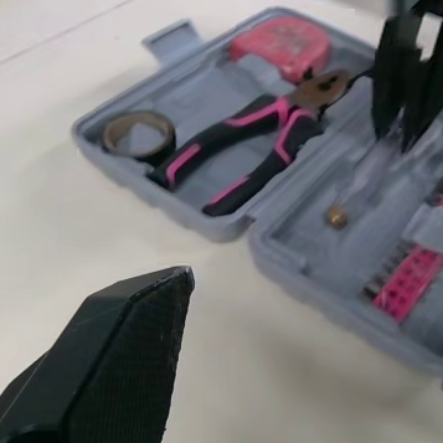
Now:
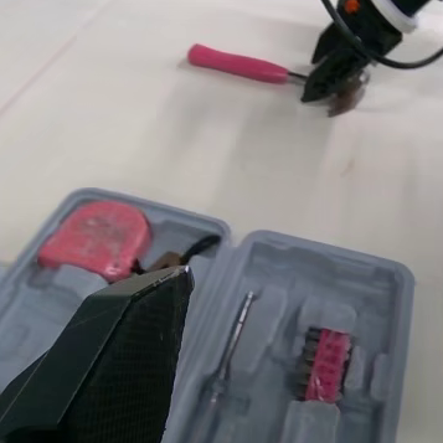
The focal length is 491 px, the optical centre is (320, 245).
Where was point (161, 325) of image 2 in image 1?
on the gripper
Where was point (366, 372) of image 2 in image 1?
out of view
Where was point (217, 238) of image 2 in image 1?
hidden
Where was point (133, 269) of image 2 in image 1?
[305, 74]
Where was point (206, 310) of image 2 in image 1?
[363, 115]
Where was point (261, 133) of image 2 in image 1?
out of view
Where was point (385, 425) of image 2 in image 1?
out of view
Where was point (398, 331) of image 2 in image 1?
out of view
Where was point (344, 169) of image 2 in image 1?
out of view
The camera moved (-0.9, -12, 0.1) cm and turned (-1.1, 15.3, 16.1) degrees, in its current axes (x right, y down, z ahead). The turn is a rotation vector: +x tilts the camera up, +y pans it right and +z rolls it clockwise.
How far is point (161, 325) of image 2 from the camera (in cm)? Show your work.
Same point in image 1: it moves with the camera, so can't triangulate
Estimated depth: about 8.3 cm
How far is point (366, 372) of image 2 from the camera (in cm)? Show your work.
Same point in image 1: out of view, so can't triangulate
Estimated depth: about 29.2 cm
